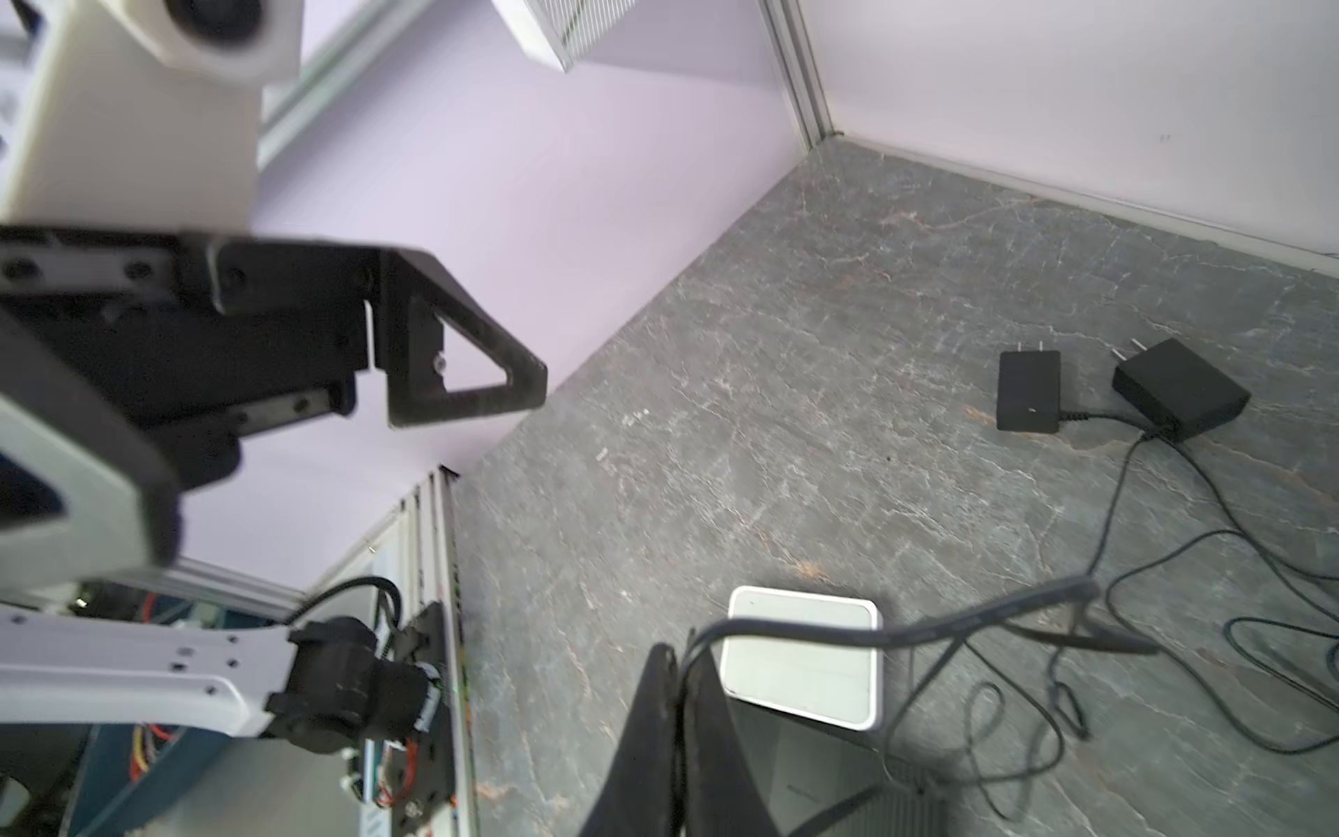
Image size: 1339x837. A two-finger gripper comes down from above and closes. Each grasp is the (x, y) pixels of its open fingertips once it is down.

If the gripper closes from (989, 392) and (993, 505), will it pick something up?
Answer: No

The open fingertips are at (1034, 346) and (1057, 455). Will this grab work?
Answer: Yes

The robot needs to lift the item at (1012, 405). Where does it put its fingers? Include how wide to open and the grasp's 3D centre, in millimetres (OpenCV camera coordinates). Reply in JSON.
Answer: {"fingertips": [[983, 396], [1080, 400]], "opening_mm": 56, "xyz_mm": [252, -2, 337]}

